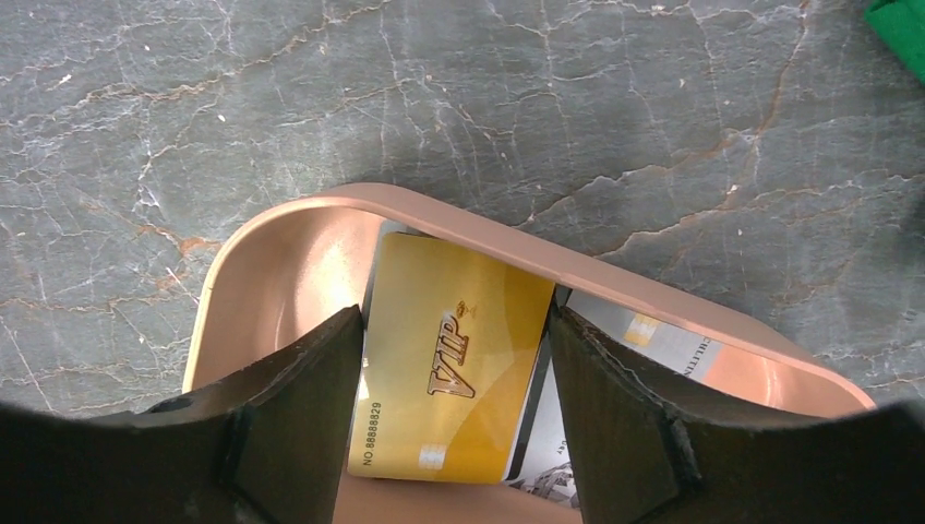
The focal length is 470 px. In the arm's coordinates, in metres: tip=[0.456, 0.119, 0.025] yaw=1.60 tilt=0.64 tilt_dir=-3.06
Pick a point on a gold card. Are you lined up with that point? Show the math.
Gold card: at (457, 305)
Going straight down, the gripper lands at: (455, 316)
Gap right in the image ≈ 0.001 m
Gap up in the image ≈ 0.007 m
Image right, in the arm's axes = (cos(yaw), sin(yaw)) = (cos(1.60), sin(1.60)) = (-0.029, 1.000)
Image up, in the arm's axes = (-sin(yaw), cos(yaw)) = (-1.000, -0.029)
Move = gap right * image right + gap up * image up = 0.001 * (-0.029, 1.000) + 0.007 * (-1.000, -0.029) = (-0.007, 0.001) m
Target = tip + move = (0.456, 0.119) + (-0.007, 0.001) = (0.449, 0.120) m
Length of the move = sqrt((-0.007)^2 + 0.001^2) = 0.007 m
Lined up (within 0.02 m)? 0.007 < 0.02, so yes
